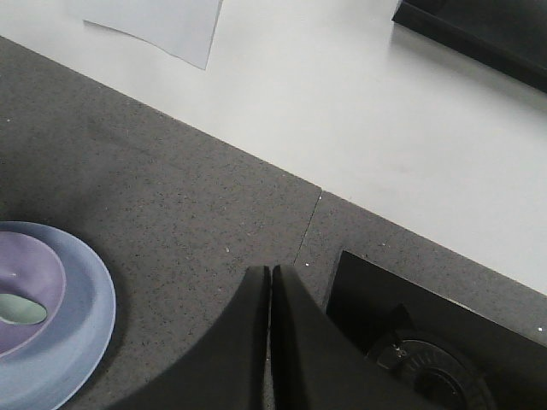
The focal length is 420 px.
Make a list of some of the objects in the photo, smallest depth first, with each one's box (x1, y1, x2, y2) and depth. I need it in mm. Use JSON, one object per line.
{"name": "black range hood", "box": [393, 0, 547, 92], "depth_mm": 400}
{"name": "light blue plate", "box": [0, 222, 115, 410], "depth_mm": 408}
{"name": "pale green spoon", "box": [0, 294, 47, 325], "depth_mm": 427}
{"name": "purple bowl", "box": [0, 231, 66, 358], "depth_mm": 457}
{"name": "black gas stove", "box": [327, 252, 547, 410], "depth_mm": 531}
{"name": "white paper sheet", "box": [70, 0, 221, 69], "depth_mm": 572}

